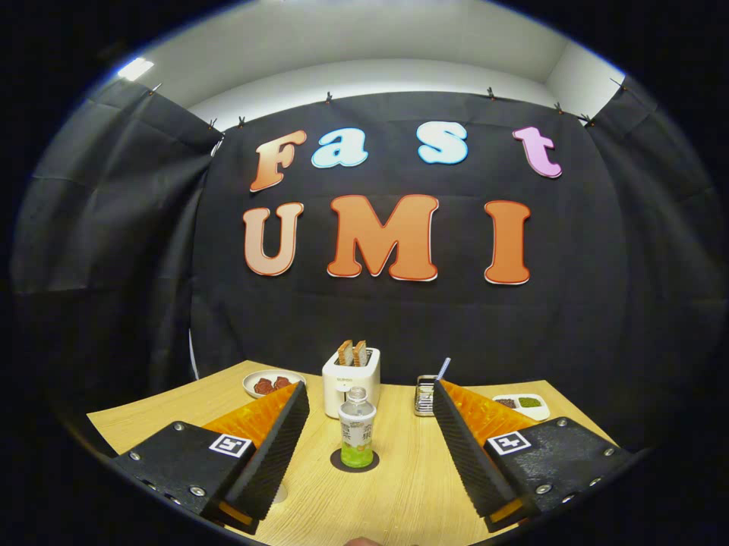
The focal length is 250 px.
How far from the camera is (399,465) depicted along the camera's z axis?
0.304 meters

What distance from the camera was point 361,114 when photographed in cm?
86.7

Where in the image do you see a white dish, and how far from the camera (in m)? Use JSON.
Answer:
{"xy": [522, 405], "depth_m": 0.441}

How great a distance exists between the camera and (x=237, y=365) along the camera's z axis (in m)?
0.765

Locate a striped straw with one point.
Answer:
(443, 368)

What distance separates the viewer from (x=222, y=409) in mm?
467

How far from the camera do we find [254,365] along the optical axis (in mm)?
808

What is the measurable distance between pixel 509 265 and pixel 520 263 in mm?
37

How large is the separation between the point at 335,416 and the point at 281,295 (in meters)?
0.521

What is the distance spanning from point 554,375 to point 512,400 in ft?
0.883

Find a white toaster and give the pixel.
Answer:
(351, 383)

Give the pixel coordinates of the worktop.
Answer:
(411,485)

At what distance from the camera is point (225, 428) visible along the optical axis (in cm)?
7.4

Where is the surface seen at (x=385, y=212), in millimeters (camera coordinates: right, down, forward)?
(65, -218, 761)

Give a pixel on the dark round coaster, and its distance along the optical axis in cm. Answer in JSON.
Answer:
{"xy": [370, 465], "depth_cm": 30.6}

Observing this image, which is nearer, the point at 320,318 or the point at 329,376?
the point at 329,376

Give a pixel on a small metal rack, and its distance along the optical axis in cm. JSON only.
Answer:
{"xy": [424, 396], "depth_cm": 51.4}

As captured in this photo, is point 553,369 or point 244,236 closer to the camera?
point 553,369

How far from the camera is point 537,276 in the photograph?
627 mm

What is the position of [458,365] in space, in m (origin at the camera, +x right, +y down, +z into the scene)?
(0.283, 0.321, 0.667)

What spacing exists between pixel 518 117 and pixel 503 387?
1188mm

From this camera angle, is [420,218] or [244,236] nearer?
[420,218]

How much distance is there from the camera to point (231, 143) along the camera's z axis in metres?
1.064
